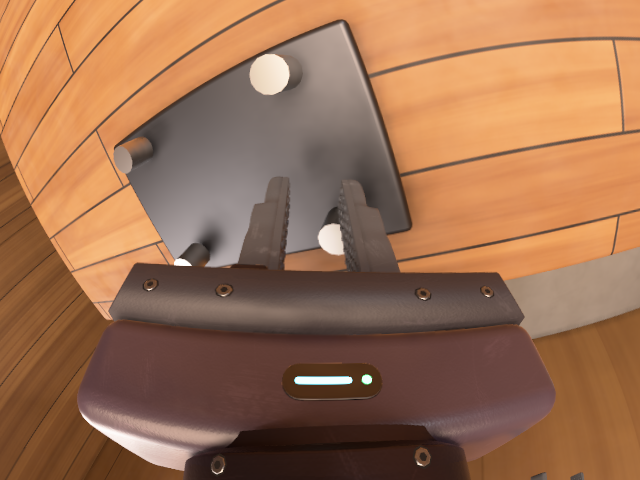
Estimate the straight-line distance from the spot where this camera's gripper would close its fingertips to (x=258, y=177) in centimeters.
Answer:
4.3

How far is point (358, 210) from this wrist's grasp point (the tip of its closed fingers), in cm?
4.0

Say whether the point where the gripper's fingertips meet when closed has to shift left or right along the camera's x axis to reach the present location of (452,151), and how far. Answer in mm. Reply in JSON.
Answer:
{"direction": "right", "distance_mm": 78}

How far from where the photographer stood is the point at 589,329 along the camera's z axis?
1.042m

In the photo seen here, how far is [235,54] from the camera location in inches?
5.90

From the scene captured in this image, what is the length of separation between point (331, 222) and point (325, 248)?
0.053ft

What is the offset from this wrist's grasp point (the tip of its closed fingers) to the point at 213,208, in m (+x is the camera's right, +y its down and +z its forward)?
(-0.072, 0.003, 0.041)

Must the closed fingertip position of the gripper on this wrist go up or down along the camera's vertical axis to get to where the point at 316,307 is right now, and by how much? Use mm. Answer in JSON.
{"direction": "down", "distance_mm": 41}

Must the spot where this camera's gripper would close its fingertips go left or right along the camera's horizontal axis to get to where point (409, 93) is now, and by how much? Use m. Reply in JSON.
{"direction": "right", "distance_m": 0.051}

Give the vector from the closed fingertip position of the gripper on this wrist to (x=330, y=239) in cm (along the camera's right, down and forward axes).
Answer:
(0.9, 2.5, 0.2)

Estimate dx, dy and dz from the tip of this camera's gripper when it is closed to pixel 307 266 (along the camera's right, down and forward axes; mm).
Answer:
(-6, 45, 61)

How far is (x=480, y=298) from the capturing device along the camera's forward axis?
7.3cm

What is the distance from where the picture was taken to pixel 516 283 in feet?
3.466

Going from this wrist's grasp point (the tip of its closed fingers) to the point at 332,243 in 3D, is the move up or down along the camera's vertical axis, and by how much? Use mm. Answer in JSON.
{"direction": "down", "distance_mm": 27}

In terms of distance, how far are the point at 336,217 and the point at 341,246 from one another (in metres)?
0.016

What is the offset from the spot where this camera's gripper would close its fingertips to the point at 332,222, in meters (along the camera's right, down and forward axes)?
(0.010, 0.016, -0.002)

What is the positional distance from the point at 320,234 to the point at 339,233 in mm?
11

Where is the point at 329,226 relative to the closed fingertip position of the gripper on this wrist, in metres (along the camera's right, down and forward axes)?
(0.008, 0.018, -0.002)

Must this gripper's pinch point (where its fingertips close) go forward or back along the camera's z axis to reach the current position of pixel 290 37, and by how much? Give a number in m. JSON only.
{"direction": "back", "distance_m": 0.022}

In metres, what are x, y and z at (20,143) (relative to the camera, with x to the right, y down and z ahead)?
(-0.381, -0.123, 0.232)
